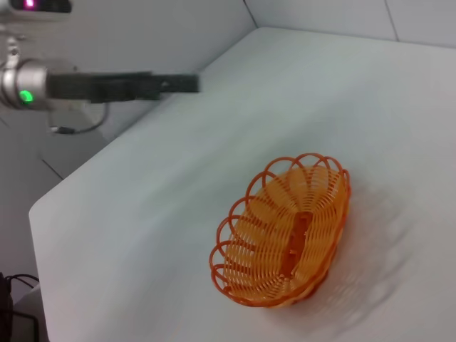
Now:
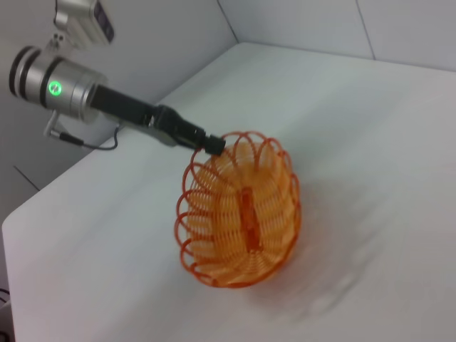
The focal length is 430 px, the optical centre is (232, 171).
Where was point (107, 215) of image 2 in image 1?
[131, 202]
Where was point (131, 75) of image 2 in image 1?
[151, 63]
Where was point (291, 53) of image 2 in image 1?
[312, 37]
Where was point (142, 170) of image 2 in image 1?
[165, 157]
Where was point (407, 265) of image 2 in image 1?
[435, 248]
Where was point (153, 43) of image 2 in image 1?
[173, 30]
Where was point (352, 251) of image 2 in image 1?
[378, 235]
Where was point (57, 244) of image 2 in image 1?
[83, 230]
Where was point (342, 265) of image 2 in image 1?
[368, 249]
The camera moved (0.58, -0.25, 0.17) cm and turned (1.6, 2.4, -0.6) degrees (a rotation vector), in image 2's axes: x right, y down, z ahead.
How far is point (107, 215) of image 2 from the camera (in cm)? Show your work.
Same point in image 1: (131, 202)
Lens distortion: small
With the camera's turn undone = (131, 202) rotated by (-1.6, -2.4, 0.6) degrees = (111, 213)
Parallax in x = 111 − 107 = 4 px, too small to triangulate
Estimated depth ≈ 64.5 cm
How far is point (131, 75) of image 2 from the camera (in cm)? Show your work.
Same point in image 1: (151, 63)
Lens distortion: small
With the camera's turn undone = (151, 63) rotated by (-1.6, -2.4, 0.6) degrees = (134, 74)
Parallax in x = 134 − 131 = 3 px, too small to triangulate
Estimated depth ≈ 85.1 cm
